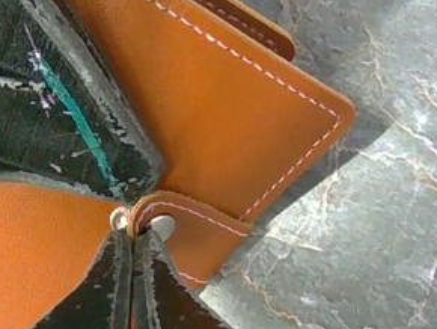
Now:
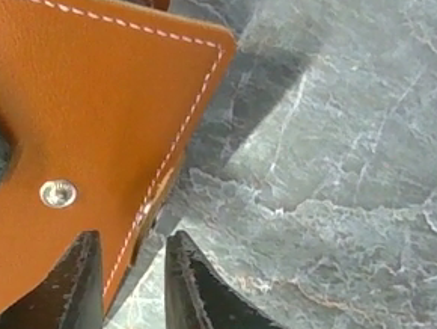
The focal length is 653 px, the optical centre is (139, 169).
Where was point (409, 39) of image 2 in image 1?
out of view
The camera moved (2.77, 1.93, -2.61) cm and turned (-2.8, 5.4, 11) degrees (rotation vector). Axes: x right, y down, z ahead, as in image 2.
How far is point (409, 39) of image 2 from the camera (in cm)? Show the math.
Same point in image 1: out of view, so can't triangulate
Depth ≈ 15.3 cm
